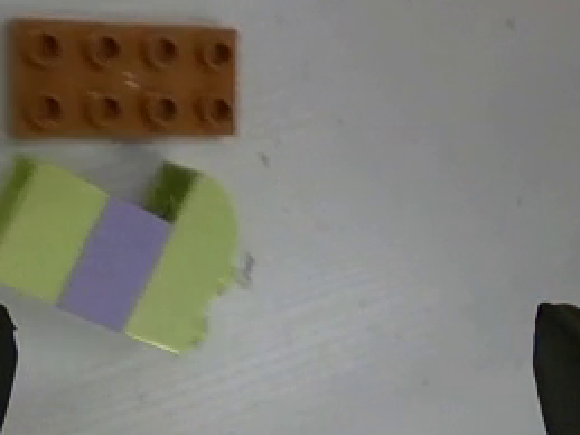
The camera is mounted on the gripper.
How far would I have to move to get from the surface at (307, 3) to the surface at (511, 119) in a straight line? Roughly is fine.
I'd say 9 cm.
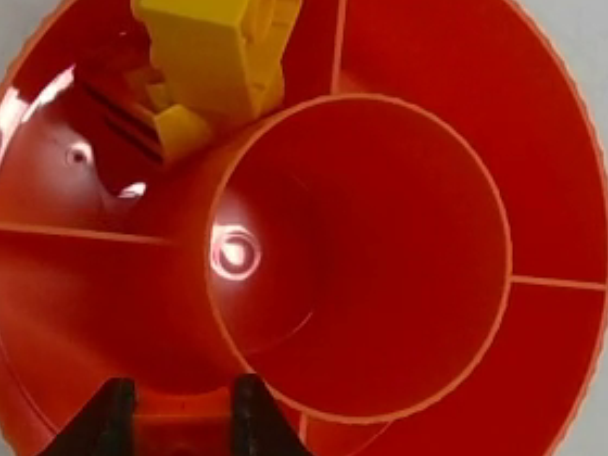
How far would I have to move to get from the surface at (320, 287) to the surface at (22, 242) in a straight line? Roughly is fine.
I'd say 10 cm.
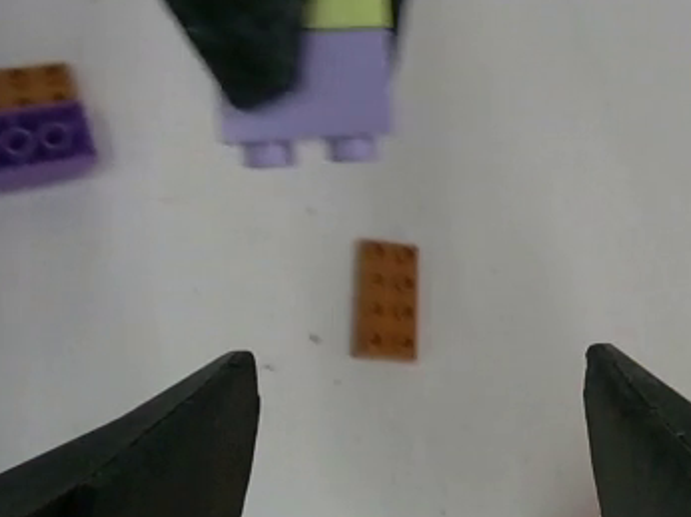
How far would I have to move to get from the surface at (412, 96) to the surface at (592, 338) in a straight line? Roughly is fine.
I'd say 18 cm.
